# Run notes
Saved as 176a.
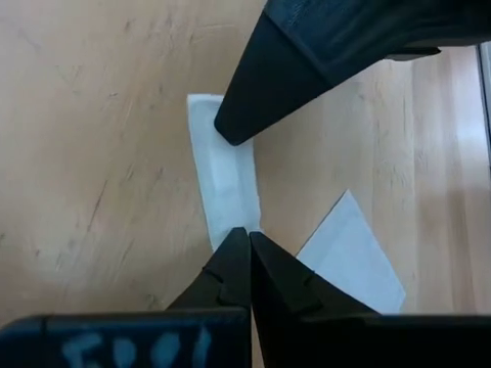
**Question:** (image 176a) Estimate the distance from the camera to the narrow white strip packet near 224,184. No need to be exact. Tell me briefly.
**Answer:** 12 centimetres or so.

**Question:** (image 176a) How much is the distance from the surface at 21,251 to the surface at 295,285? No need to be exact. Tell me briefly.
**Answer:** Approximately 7 centimetres.

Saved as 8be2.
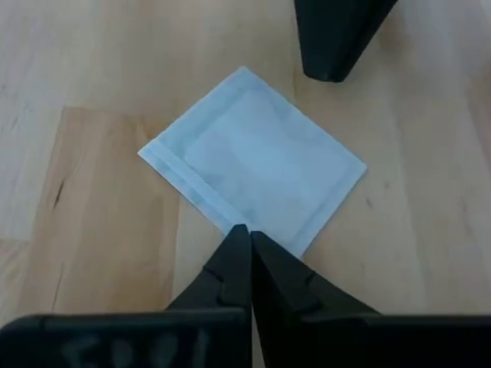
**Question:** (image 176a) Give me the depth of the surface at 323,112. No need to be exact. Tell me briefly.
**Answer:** Approximately 17 centimetres.

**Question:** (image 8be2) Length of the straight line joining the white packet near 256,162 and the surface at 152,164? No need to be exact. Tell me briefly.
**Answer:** Straight line: 3 centimetres.

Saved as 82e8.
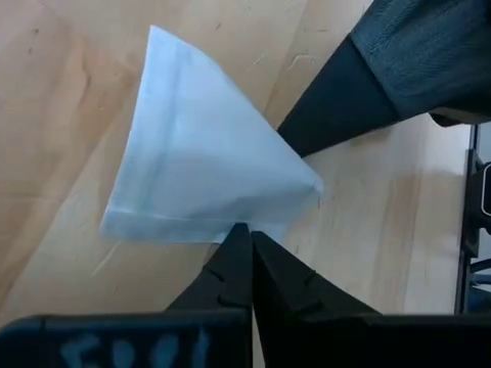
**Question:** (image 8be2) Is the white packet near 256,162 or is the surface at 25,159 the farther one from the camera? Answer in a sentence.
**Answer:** The white packet near 256,162 is further away.

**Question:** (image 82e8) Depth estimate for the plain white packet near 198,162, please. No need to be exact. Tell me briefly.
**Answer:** Roughly 11 centimetres.

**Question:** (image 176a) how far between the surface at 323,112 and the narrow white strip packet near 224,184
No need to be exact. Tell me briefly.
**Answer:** roughly 8 centimetres

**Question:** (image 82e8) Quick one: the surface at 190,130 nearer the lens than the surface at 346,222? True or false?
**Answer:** true

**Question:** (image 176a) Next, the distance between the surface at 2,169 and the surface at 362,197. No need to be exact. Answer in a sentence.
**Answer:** My estimate is 16 centimetres.

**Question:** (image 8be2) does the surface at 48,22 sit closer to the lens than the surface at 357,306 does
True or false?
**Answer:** false

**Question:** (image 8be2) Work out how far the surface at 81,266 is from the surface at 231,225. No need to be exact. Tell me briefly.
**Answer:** About 4 centimetres.

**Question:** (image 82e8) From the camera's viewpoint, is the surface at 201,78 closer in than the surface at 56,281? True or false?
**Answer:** false

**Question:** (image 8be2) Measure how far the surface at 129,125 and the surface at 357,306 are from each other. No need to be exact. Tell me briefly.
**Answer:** Roughly 8 centimetres in a straight line.

